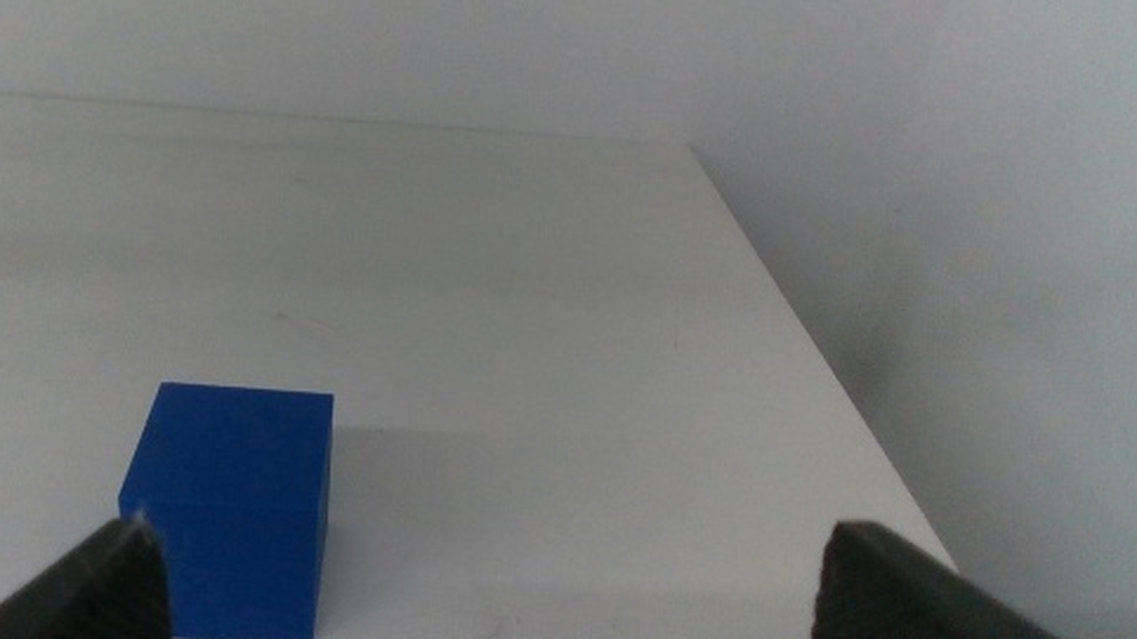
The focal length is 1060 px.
Find the true width of the small matte blue cube. Use a full sentence. From the image, the width of the small matte blue cube is estimated at 53 mm.
depth from camera for the small matte blue cube
Use a full sentence. Judging by eye, the small matte blue cube is 268 mm from the camera.
